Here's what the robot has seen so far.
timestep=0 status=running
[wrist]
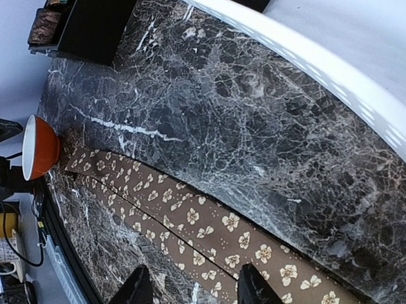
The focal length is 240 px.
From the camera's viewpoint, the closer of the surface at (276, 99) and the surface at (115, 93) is the surface at (276, 99).
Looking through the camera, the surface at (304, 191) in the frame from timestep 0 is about 128 mm away.
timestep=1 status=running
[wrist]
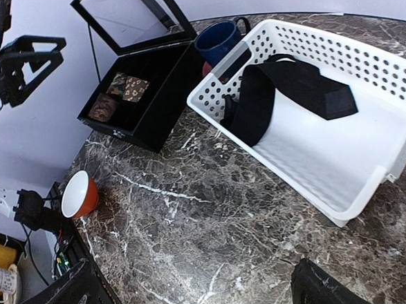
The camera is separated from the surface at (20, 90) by 226 mm.
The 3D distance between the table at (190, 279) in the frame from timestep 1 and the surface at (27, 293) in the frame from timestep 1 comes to 624 mm.
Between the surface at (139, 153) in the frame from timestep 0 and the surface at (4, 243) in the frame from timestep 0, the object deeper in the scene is the surface at (4, 243) in the frame from timestep 0.
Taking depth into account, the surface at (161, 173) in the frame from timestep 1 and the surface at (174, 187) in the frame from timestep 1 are 49 mm apart.
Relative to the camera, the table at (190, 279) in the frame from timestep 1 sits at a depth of 307 mm.
